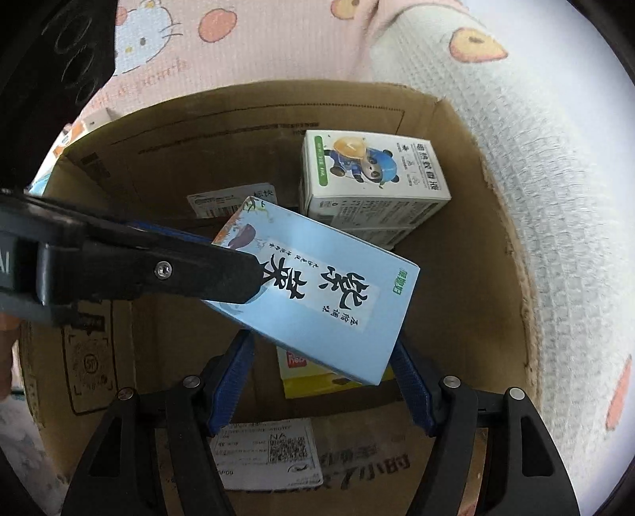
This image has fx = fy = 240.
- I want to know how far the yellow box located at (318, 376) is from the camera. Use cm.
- 22.6 cm.
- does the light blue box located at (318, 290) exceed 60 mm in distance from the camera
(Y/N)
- Y.
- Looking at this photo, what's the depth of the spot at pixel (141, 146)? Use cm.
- 13.1 cm.
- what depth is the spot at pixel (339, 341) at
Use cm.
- 10.2 cm.
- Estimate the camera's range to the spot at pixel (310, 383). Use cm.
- 22.6 cm.
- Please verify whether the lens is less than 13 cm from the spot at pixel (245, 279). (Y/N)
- Y.
